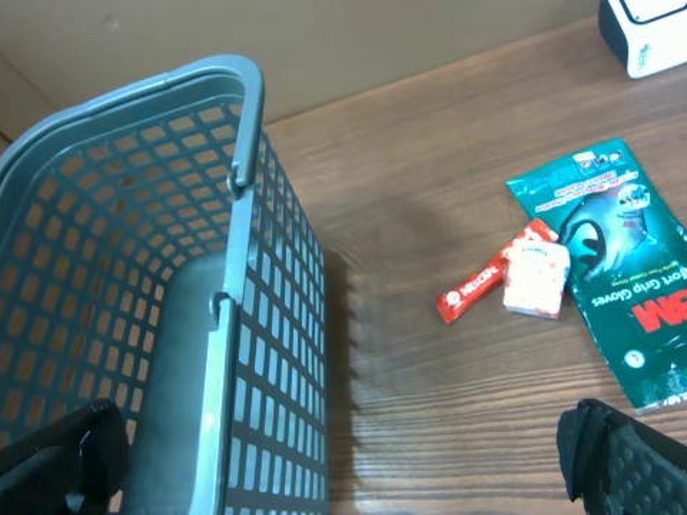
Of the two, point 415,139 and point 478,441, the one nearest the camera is point 478,441.
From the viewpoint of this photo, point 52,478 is 74 mm away.
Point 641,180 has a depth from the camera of 506 mm.
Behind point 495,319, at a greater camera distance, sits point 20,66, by 207 mm.
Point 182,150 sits 500 mm from the camera.
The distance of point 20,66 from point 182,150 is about 415 mm.
